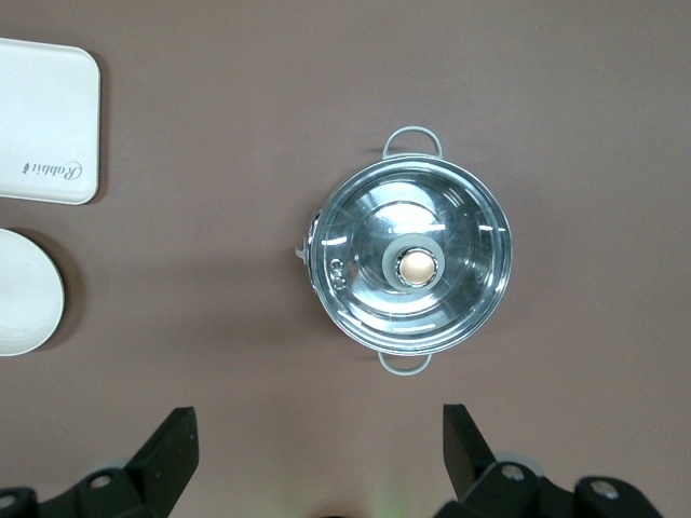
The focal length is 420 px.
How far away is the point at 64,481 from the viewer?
690mm

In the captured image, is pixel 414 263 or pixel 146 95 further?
pixel 146 95

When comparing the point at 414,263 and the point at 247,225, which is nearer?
the point at 414,263

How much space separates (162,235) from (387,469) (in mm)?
515

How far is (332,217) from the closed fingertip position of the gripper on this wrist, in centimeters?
36.6

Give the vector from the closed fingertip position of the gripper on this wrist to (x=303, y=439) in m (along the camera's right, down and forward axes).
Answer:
(-0.061, 0.230, 0.510)

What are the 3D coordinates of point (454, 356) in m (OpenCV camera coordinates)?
(0.164, 0.149, 0.649)

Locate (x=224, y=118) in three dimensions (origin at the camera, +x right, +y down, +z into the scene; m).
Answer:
(-0.180, -0.207, 0.604)

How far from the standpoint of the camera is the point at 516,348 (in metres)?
0.645

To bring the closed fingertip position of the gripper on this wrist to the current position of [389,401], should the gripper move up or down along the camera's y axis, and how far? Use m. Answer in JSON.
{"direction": "down", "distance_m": 0.165}

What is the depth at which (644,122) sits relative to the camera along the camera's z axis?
0.593 metres

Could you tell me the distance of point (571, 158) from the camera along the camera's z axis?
1.976ft

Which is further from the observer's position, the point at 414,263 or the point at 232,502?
the point at 232,502

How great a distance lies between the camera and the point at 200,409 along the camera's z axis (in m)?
0.669

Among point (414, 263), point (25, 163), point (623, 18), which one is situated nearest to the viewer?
point (414, 263)

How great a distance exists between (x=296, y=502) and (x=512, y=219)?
0.573 metres

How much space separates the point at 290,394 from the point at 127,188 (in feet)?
1.320

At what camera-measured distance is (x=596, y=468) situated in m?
0.671

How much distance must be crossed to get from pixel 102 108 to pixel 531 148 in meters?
0.628

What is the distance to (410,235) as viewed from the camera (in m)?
0.470

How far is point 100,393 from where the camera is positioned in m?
0.669

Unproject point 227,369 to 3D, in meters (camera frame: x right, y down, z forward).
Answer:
(-0.191, 0.172, 0.660)

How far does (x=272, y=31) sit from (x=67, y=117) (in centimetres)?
32.3

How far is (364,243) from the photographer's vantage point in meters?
0.585

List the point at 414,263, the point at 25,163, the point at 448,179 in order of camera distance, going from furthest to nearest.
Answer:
1. the point at 25,163
2. the point at 448,179
3. the point at 414,263

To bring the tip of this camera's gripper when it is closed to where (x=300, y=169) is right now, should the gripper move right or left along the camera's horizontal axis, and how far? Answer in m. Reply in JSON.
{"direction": "left", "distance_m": 0.059}

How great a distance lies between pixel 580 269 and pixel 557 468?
329 millimetres
